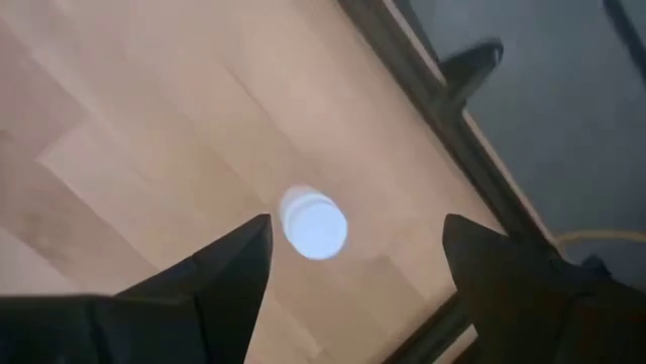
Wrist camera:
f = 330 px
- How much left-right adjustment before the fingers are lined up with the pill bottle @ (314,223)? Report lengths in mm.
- Best guess: 17 millimetres left.
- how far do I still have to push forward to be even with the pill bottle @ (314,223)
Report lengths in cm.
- 9.6 centimetres from the fingertips.
